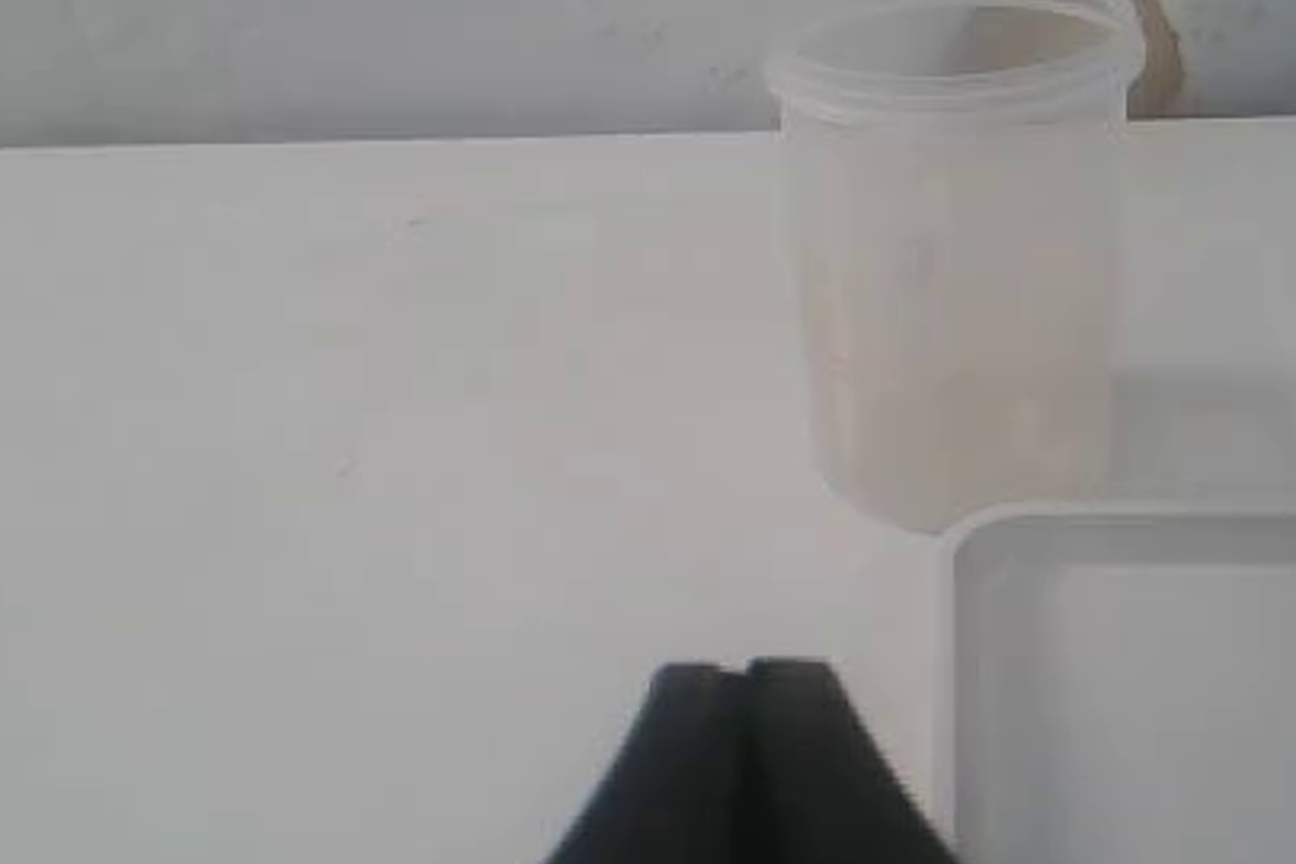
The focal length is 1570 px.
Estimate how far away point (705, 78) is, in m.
0.734
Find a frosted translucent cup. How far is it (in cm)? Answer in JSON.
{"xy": [958, 97], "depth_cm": 37.2}
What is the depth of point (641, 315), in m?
0.581
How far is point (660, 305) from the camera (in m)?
0.587
